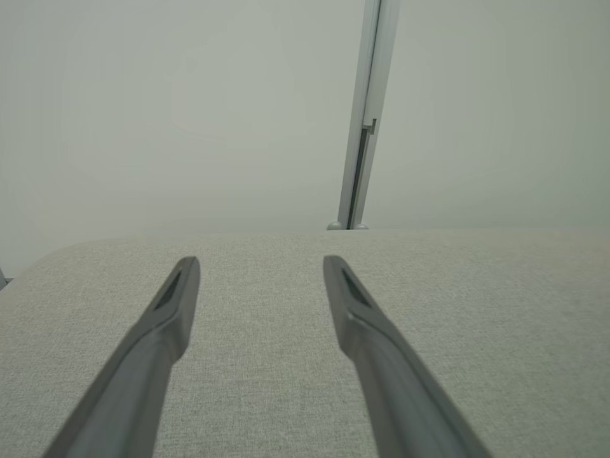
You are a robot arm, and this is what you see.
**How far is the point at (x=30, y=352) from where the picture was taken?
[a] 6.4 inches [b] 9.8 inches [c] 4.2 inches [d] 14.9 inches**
b

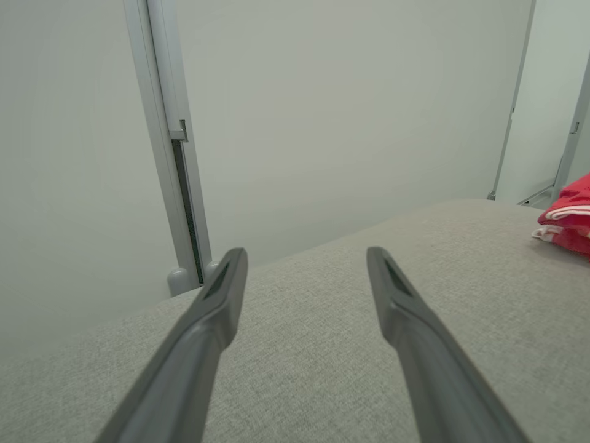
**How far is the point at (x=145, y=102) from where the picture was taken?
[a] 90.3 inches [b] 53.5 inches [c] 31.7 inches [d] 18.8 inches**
d

